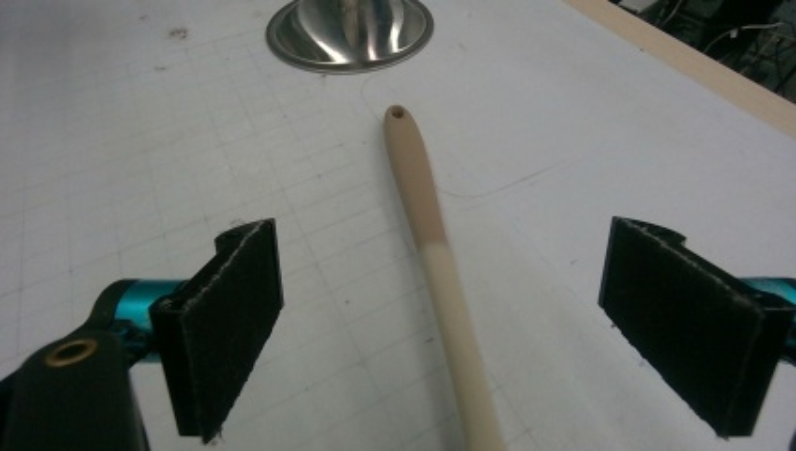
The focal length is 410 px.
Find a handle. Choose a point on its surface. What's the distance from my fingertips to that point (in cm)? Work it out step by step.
Where the fingertips would meet: pixel (430, 248), depth: about 11.2 cm
Handle: pixel (408, 155), depth: about 24.5 cm
Forward = object depth - fingertip depth = 24.5 - 11.2 = 13.3 cm
Right of the fingertips: about -0.2 cm
Down from the fingertips: about -4.8 cm
Distance = sqrt(forward^2 + right^2 + down^2) = sqrt(13.3^2 + (-0.2)^2 + (-4.8)^2) = 14.1 cm
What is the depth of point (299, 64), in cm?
32.7
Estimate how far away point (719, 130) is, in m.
0.272
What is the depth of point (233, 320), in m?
0.076
